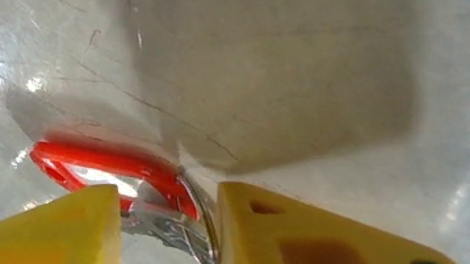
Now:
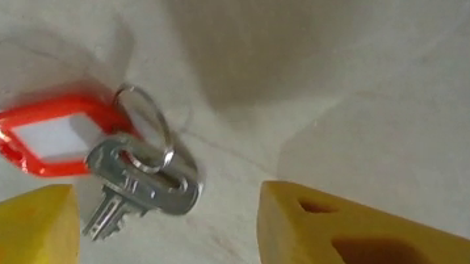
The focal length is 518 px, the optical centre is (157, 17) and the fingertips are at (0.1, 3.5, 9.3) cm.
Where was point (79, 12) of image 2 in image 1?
[218, 85]
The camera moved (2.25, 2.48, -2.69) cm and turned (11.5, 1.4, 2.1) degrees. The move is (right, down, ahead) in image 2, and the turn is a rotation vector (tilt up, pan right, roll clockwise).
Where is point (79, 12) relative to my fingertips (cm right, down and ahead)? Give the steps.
In image 1: (218, 85)
Lens distortion: small
Corrected for the turn = (218, 85) rotated by (-11.5, -1.4, -2.1) degrees = (212, 193)
Parallax in y = 193 - 12 = 181 px
Pixels from centre = 193 - 17 = 176 px
Depth = (focal length * move down - pixels from centre * move ahead) / parallax = (518 * 2.48 - 176 * (-2.69)) / 181 = (1284.64 - (-473.44)) / 181 = 1758.08 / 181 = 9.7 cm
Right of the camera = (x - centre x) * depth / focal length = (79 - 157) * 9.7 / 518 = -1.5 cm
Down from the camera = (y - centre y) * depth / focal length = (12 - 17) * 9.7 / 518 = -0.1 cm
Offset = (right, down, depth) - fingertips = (-1.5, -0.1, 9.7) - (0.1, 3.5, 9.3) = (-1.6, -3.6, 0.4) cm
Would closing now pinch that exact spot? no
